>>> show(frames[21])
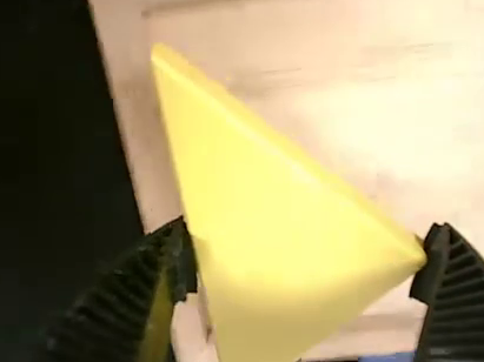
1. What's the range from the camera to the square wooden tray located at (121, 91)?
The camera is separated from the square wooden tray located at (121, 91) by 13.7 centimetres.
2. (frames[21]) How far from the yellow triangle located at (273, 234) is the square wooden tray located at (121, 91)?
The 3D distance between the square wooden tray located at (121, 91) and the yellow triangle located at (273, 234) comes to 5.5 centimetres.
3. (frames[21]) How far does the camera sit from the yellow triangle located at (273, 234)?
Seen from the camera, the yellow triangle located at (273, 234) lies at a depth of 11.9 centimetres.
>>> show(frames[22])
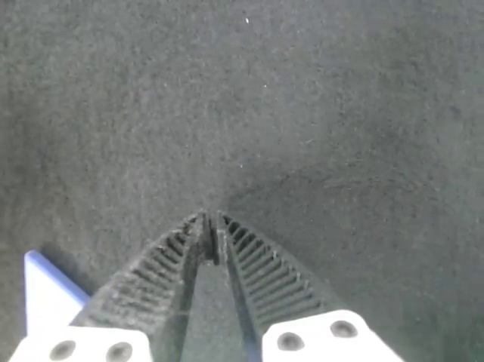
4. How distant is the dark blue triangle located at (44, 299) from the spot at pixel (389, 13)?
The direct distance between the spot at pixel (389, 13) and the dark blue triangle located at (44, 299) works out to 18.2 centimetres.
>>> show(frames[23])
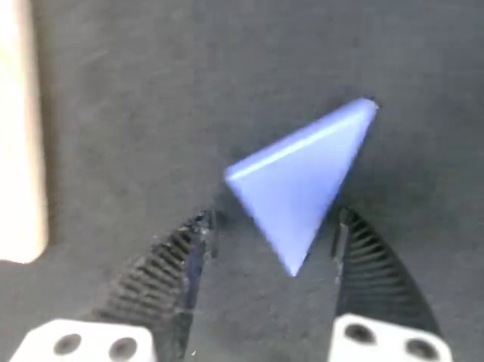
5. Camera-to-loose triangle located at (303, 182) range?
The range from the camera to the loose triangle located at (303, 182) is 10.9 centimetres.
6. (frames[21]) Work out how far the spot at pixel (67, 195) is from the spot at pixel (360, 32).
The distance of the spot at pixel (67, 195) from the spot at pixel (360, 32) is about 9.2 centimetres.
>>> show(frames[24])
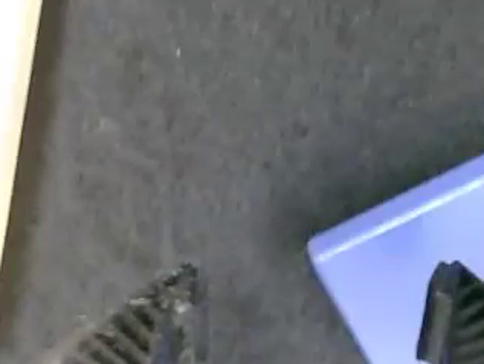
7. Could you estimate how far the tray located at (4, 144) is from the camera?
The camera is separated from the tray located at (4, 144) by 12.9 centimetres.
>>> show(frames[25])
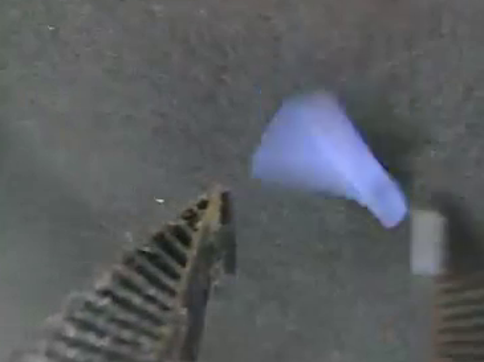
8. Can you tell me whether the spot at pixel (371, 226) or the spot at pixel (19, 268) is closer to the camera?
The nearer to the camera, of the spot at pixel (371, 226) and the spot at pixel (19, 268), is the spot at pixel (371, 226).
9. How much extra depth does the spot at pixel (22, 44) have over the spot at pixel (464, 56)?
Along the optical axis, the spot at pixel (22, 44) is offset behind the spot at pixel (464, 56) by 3.4 centimetres.
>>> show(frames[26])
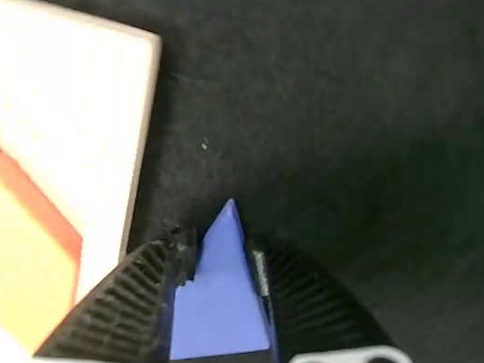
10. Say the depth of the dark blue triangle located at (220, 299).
The distance between the lens and the dark blue triangle located at (220, 299) is 12.9 centimetres.
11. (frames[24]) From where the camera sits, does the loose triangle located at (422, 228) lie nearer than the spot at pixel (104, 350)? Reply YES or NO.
NO.
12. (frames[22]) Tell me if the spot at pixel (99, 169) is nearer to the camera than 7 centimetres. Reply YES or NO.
NO.
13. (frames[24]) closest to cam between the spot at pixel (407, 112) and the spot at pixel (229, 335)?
Depth-wise, of the spot at pixel (407, 112) and the spot at pixel (229, 335), the nearer is the spot at pixel (407, 112).
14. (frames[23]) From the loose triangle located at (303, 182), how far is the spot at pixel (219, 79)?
The distance of the loose triangle located at (303, 182) from the spot at pixel (219, 79) is about 4.1 centimetres.
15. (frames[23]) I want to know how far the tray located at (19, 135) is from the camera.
The estimated depth of the tray located at (19, 135) from the camera is 10.9 centimetres.
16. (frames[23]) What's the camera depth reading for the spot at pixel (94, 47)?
The estimated depth of the spot at pixel (94, 47) from the camera is 10.0 centimetres.
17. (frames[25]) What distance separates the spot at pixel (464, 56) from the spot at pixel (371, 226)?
The actual distance between the spot at pixel (464, 56) and the spot at pixel (371, 226) is close to 6.1 centimetres.
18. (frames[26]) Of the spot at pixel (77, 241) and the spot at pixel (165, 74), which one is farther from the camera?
Of the spot at pixel (165, 74) and the spot at pixel (77, 241), the more remote from the camera is the spot at pixel (77, 241).
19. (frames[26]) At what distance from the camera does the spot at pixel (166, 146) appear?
Looking through the camera, the spot at pixel (166, 146) is about 10.5 centimetres away.
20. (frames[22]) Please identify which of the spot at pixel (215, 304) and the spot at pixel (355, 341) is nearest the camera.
Between the spot at pixel (215, 304) and the spot at pixel (355, 341), the lens is nearest to the spot at pixel (355, 341).
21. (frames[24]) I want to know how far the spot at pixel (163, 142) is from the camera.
The estimated depth of the spot at pixel (163, 142) from the camera is 13.2 centimetres.
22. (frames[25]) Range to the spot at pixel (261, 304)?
The camera's distance to the spot at pixel (261, 304) comes out to 21.7 centimetres.
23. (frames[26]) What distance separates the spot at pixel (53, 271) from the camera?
From where the picture was taken, the spot at pixel (53, 271) is about 11.6 centimetres away.
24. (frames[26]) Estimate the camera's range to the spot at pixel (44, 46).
The camera is separated from the spot at pixel (44, 46) by 9.5 centimetres.
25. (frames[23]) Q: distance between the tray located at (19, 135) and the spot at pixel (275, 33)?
The distance of the tray located at (19, 135) from the spot at pixel (275, 33) is about 8.5 centimetres.
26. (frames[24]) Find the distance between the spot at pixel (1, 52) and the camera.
Along the camera's viewing axis, the spot at pixel (1, 52) is 12.3 centimetres out.
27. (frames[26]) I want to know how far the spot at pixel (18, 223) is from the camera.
In camera coordinates, the spot at pixel (18, 223) has a depth of 10.9 centimetres.
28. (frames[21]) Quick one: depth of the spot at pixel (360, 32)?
The scene depth at the spot at pixel (360, 32) is 13.3 centimetres.
